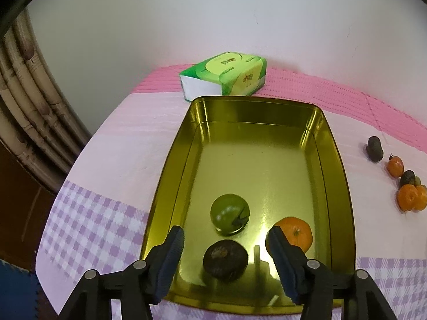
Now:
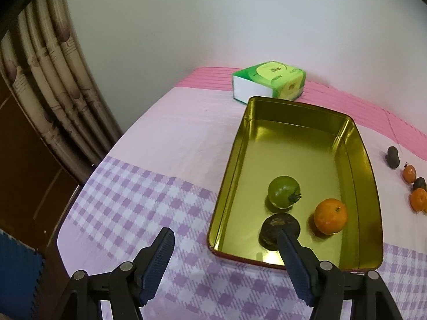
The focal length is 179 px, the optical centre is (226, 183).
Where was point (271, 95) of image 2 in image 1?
[220, 92]
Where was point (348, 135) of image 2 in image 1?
[317, 128]
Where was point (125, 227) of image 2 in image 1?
[84, 256]
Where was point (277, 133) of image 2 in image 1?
[230, 136]
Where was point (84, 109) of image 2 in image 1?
[55, 124]
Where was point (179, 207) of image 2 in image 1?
[124, 235]
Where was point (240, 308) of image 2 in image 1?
out of view
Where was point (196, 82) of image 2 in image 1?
[151, 86]
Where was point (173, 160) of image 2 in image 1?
[120, 181]
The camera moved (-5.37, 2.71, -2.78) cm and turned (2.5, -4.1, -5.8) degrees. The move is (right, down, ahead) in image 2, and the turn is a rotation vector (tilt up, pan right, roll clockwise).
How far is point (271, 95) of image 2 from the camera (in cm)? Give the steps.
In image 1: (220, 92)
Lens distortion: too large to triangulate
Depth by eye ~ 26.9 cm
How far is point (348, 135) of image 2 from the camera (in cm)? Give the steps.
In image 1: (317, 128)
Lens distortion: too large to triangulate
Depth by eye ~ 23.9 cm
